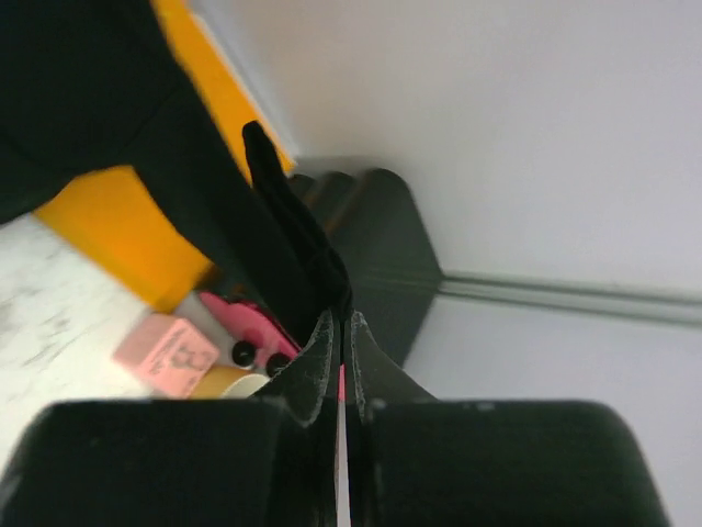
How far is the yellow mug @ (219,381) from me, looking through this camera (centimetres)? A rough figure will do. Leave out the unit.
41

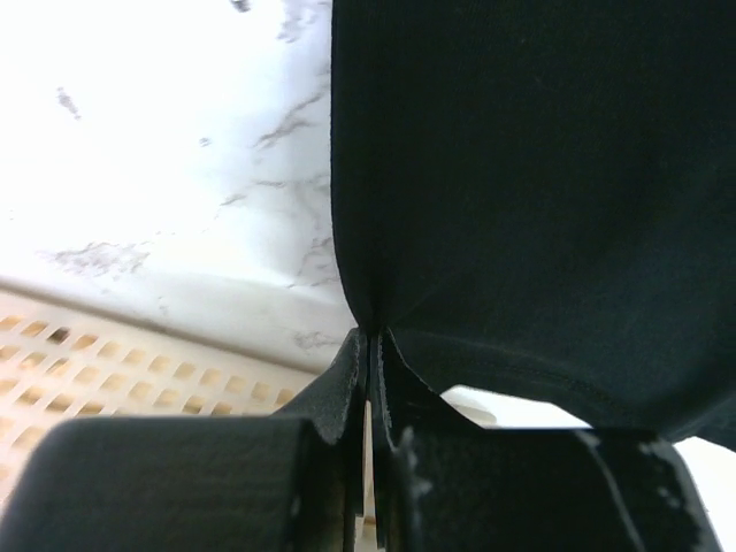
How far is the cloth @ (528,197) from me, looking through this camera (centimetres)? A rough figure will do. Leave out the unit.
11

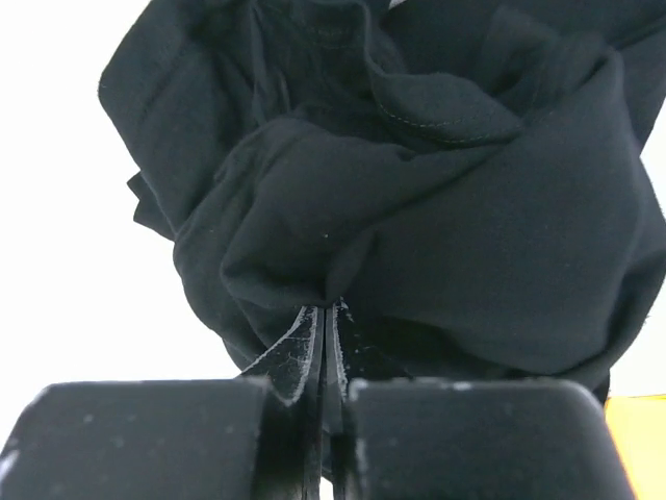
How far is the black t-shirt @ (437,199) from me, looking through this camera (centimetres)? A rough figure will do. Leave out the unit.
13

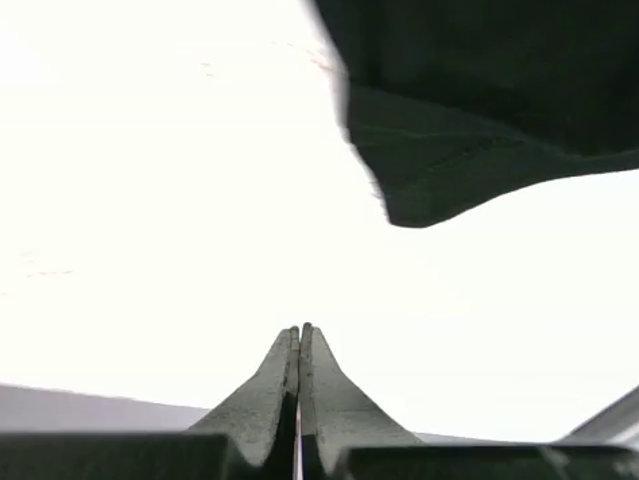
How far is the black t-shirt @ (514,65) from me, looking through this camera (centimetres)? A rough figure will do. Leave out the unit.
16

